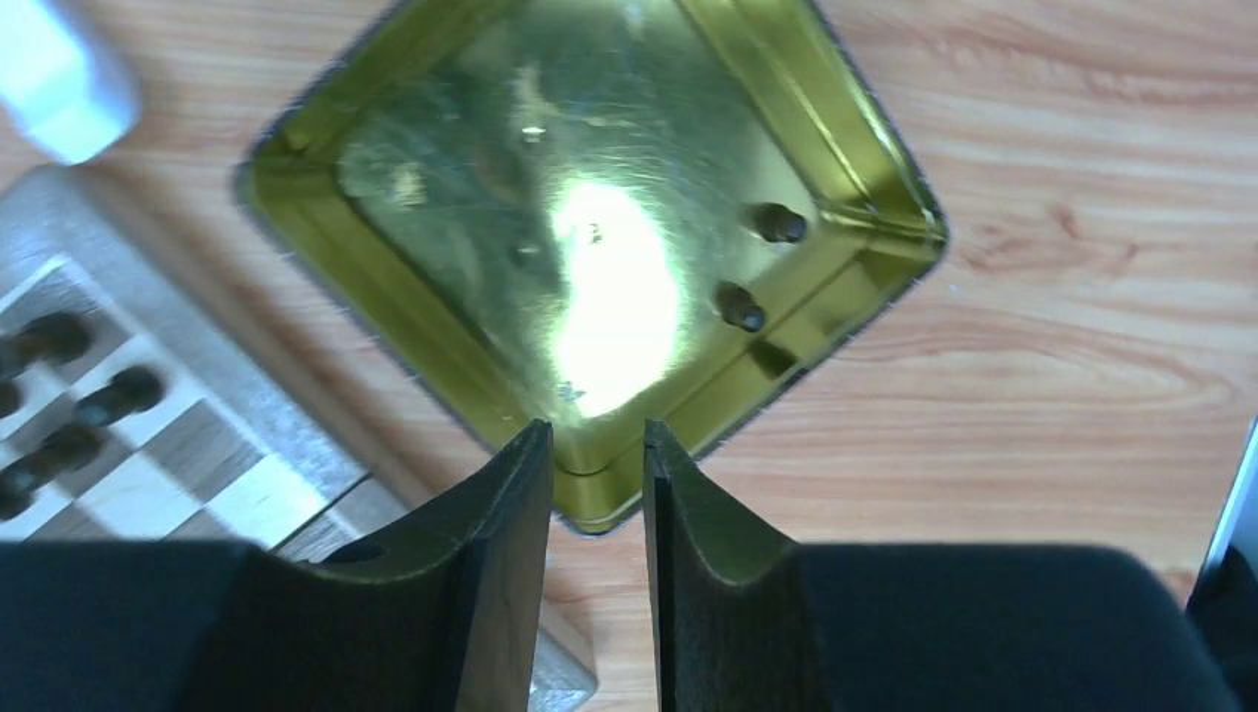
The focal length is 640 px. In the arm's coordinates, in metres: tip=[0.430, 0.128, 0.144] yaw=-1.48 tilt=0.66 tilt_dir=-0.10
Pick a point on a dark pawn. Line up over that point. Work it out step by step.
Dark pawn: pixel (132, 393)
Spot straight below the gripper: (570, 339)
Error right in the picture ~ -0.148 m
Error up in the picture ~ -0.008 m
Picture right, in the arm's axes = (cos(yaw), sin(yaw)) = (cos(-1.48), sin(-1.48)) = (0.091, -0.996)
Picture up, in the arm's axes = (-sin(yaw), cos(yaw)) = (0.996, 0.091)
Move = error right * picture right + error up * picture up = -0.148 * (0.091, -0.996) + (-0.008) * (0.996, 0.091) = (-0.021, 0.147) m
Target = tip + move = (0.430, 0.128) + (-0.021, 0.147) = (0.409, 0.275) m
Length of the move = sqrt((-0.021)**2 + 0.147**2) = 0.148 m
Lined up before moving (within 0.02 m)? 0.148 >= 0.02, so no
